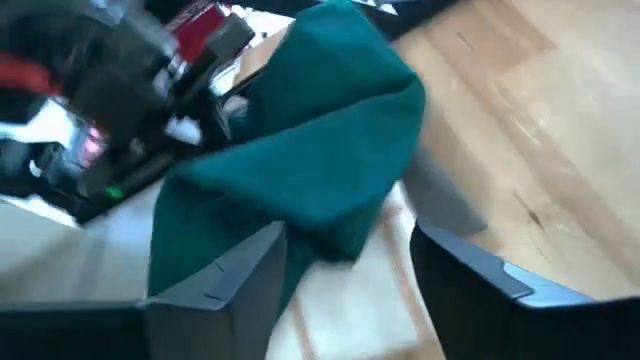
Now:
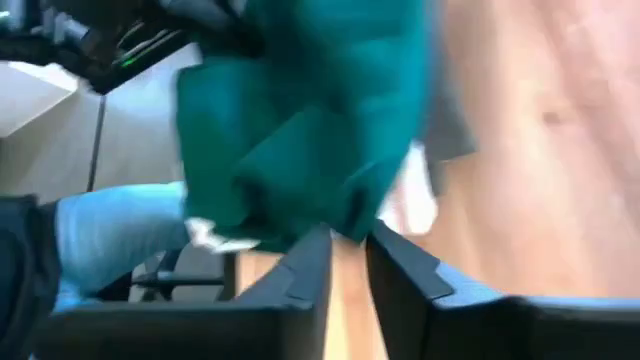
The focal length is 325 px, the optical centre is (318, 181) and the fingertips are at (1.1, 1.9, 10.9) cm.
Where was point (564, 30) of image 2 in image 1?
[525, 131]
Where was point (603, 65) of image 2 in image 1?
[569, 160]
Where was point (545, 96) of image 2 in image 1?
[523, 193]
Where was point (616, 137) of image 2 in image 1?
[610, 234]
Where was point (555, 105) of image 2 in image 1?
[535, 203]
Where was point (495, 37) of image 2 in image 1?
[466, 146]
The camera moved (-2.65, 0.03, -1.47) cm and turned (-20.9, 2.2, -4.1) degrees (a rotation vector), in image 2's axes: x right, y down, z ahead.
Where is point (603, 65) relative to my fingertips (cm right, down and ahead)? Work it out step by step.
Match in image 1: (569, 160)
Lens distortion: small
With the camera's turn undone = (569, 160) rotated by (20.9, -2.2, 4.1) degrees = (575, 55)
Parallax in x = 575 − 603 = -28 px
Pixels from centre = 575 − 318 = 257 px
Depth = (focal length × move right − pixels from centre × move ahead) / parallax = (325 × (-2.65) − 257 × (-1.47)) / (-28) = (-861.25 − (-377.79)) / (-28) = -483.46 / (-28) = 17.3 cm
Right of the camera ≈ 15.4 cm
Down from the camera ≈ -6.2 cm
Offset = (right, down, depth) − fingertips = (15.4, -6.2, 17.3) − (1.1, 1.9, 10.9) = (14.3, -8.1, 6.4) cm
Between the fingers? no
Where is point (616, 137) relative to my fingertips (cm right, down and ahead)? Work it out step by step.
Match in image 1: (610, 234)
Lens distortion: small
With the camera's turn undone = (610, 234) rotated by (20.9, -2.2, 4.1) degrees = (587, 134)
Parallax in x = 587 − 616 = -29 px
Pixels from centre = 587 − 318 = 269 px
Depth = (focal length × move right − pixels from centre × move ahead) / parallax = (325 × (-2.65) − 269 × (-1.47)) / (-29) = (-861.25 − (-395.43)) / (-29) = -465.82 / (-29) = 16.1 cm
Right of the camera ≈ 15.0 cm
Down from the camera ≈ -2.2 cm
Offset = (right, down, depth) − fingertips = (15.0, -2.2, 16.1) − (1.1, 1.9, 10.9) = (13.9, -4.1, 5.2) cm
Between the fingers? no
